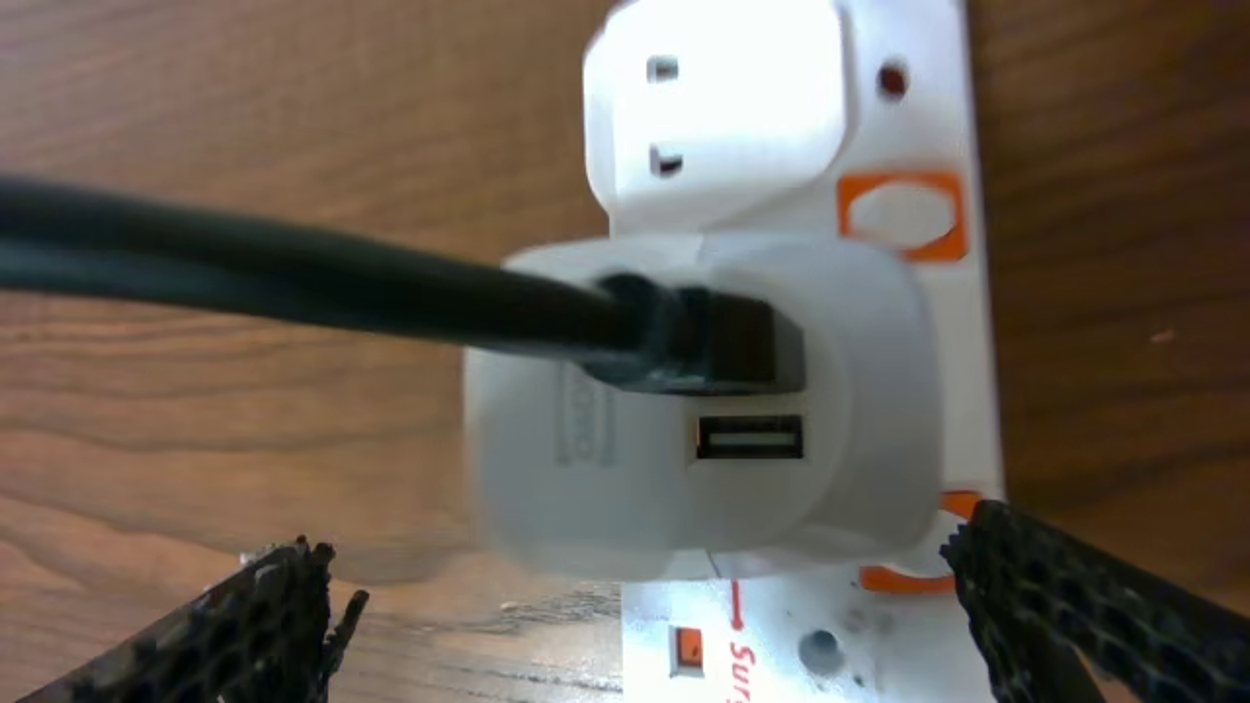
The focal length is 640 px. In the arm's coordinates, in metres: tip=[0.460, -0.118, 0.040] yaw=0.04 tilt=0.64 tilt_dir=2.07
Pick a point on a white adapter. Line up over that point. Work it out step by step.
White adapter: at (645, 487)
Where the gripper would land: (617, 581)
Error right in the image ~ 0.009 m
Error up in the image ~ 0.016 m
Image right, in the arm's axes = (cos(yaw), sin(yaw)) = (cos(0.04), sin(0.04)) = (0.999, 0.040)
Image up, in the arm's axes = (-sin(yaw), cos(yaw)) = (-0.040, 0.999)
Move = error right * image right + error up * image up = 0.009 * (0.999, 0.040) + 0.016 * (-0.040, 0.999) = (0.008, 0.016) m
Goal = tip + move = (0.460, -0.118) + (0.008, 0.016) = (0.468, -0.102) m
Length of the move = sqrt(0.008**2 + 0.016**2) = 0.018 m
Lined up to begin with (within 0.02 m)? 0.018 < 0.02, so yes
